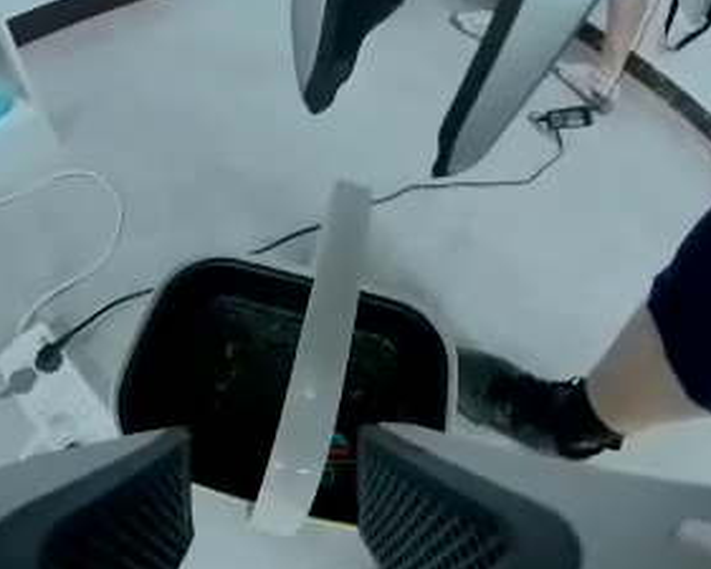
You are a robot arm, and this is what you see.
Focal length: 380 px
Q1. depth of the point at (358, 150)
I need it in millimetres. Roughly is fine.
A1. 745 mm

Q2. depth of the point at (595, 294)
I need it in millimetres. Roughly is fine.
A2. 722 mm

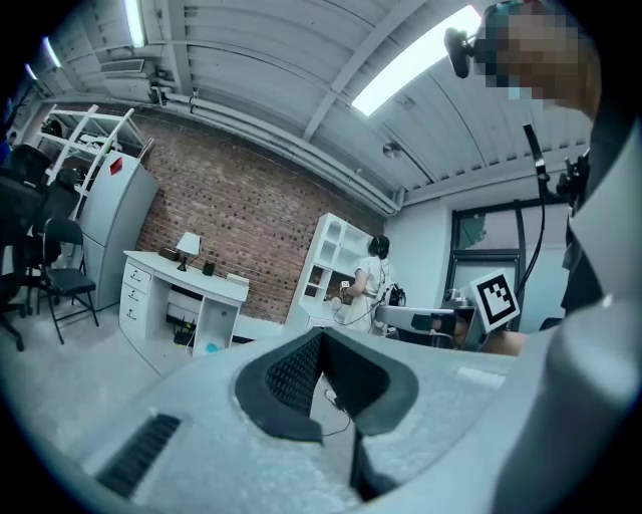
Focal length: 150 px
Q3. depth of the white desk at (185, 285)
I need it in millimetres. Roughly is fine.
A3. 954 mm

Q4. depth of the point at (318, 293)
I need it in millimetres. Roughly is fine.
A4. 1942 mm

